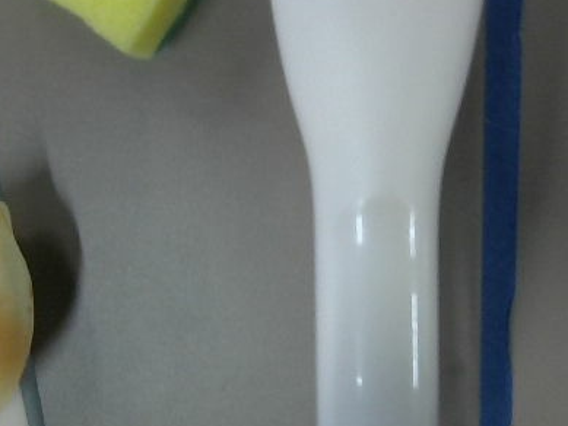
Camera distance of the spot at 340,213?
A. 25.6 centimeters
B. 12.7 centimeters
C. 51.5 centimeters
B
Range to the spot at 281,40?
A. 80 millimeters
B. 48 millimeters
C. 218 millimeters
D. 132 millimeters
D
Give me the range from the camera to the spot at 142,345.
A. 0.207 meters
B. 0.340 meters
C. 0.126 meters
A
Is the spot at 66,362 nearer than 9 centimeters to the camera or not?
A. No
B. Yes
A
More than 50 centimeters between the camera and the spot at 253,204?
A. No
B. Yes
A
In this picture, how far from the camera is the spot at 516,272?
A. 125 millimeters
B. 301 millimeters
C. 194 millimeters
C
